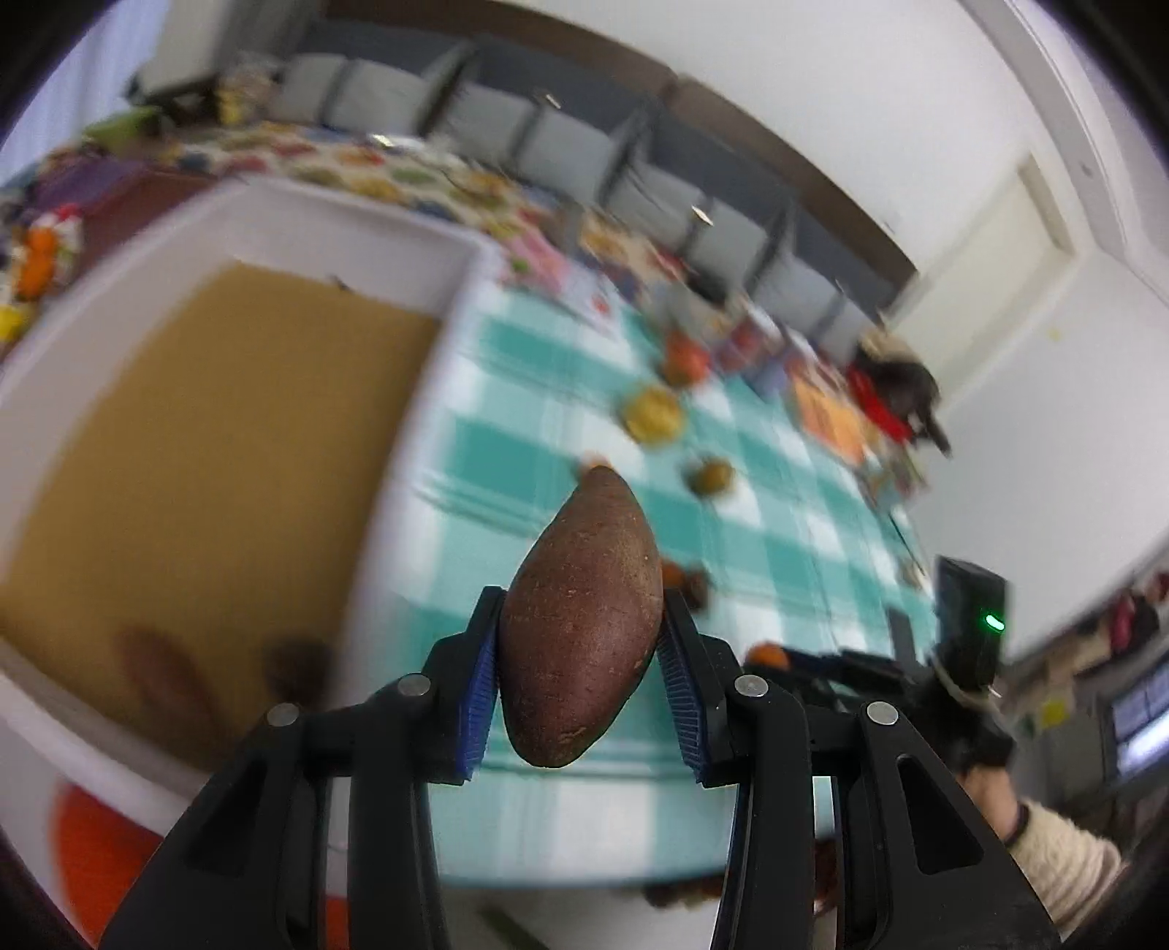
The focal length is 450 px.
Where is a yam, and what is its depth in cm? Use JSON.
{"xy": [581, 622], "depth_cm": 9.5}
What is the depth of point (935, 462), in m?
1.94
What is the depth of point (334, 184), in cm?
68.6
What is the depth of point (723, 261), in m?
1.29
